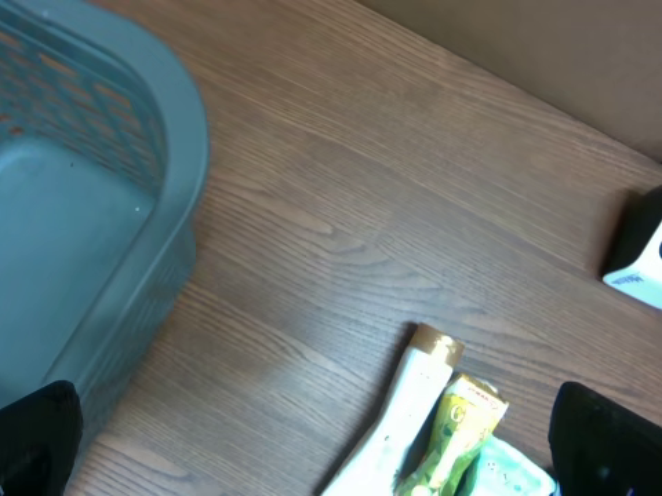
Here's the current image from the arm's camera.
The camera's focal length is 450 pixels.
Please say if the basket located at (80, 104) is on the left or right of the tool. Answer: Left.
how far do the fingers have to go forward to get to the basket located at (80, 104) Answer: Approx. 8.9 in.
